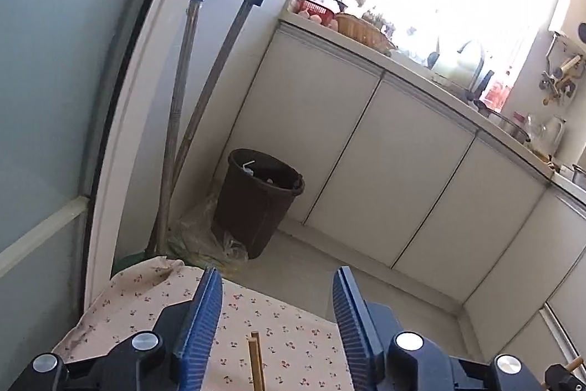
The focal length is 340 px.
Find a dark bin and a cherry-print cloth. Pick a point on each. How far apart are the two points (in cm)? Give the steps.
Dark bin: pixel (253, 202), depth ≈ 101.8 cm
Cherry-print cloth: pixel (305, 367), depth ≈ 49.2 cm
Offset in the image plane ≈ 27.6 cm
Depth offset = 101.8 − 49.2 = 52.6 cm
Distance = √(offset in the image plane² + depth offset²) = √(27.6² + 52.6²) = 59.4 cm
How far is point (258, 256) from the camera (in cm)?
117.1
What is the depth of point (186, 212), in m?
1.126
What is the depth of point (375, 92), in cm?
110.1
